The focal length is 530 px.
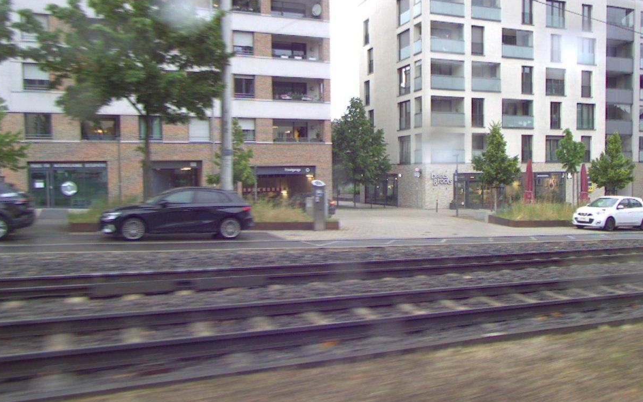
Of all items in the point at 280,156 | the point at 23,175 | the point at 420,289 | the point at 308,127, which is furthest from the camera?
the point at 308,127

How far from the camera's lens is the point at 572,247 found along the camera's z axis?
13.2 m

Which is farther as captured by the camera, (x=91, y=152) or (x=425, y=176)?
(x=425, y=176)

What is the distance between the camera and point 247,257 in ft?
34.2

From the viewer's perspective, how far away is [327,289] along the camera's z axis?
7356 millimetres

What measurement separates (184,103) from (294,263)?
31.2 feet

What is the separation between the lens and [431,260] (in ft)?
36.1

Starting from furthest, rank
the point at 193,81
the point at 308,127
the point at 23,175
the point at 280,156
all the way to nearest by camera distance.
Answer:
the point at 308,127, the point at 280,156, the point at 23,175, the point at 193,81

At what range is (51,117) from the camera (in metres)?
32.8

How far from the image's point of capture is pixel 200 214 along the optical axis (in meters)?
15.0

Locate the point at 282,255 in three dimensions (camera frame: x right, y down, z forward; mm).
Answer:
(-794, 1074, 10753)

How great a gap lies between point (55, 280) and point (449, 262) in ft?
21.1

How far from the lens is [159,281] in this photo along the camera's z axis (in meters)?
7.05

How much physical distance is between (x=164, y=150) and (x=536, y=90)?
31630 mm

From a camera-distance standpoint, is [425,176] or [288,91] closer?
[288,91]

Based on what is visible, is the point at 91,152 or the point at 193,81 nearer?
the point at 193,81

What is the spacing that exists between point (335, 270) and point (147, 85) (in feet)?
29.6

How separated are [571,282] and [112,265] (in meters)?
7.74

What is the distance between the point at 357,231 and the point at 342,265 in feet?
27.0

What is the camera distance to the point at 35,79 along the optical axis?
107 ft

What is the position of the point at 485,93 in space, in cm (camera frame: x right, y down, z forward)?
(1383, -870, 4360)

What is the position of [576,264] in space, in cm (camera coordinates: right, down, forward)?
(499, 119, 1011)

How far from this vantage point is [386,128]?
47.6 meters
